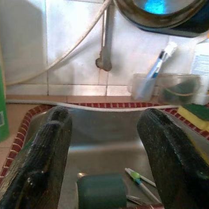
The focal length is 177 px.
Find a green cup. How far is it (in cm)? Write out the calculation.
Location: (102, 191)
Edges: (77, 192), (126, 190)
Apparent size = sqrt((126 - 77)**2 + (192 - 190)**2) = 49 px
True size ~ 9.5 cm
Depth = focal length * true size / apparent size = 177 * 9.5 / 49 = 34.3 cm
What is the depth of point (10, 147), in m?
0.304
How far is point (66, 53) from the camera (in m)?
0.497
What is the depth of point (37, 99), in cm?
51.4
